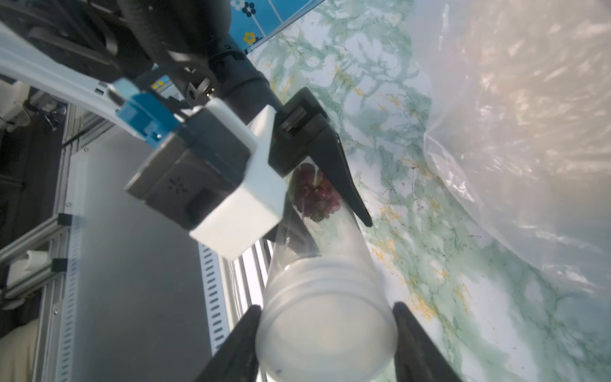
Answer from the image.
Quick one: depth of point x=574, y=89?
8.3 centimetres
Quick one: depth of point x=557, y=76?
8.6 centimetres
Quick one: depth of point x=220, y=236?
8.5 centimetres
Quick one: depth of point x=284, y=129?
14.9 centimetres
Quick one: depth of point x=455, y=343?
26.9 centimetres
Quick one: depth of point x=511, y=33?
9.9 centimetres
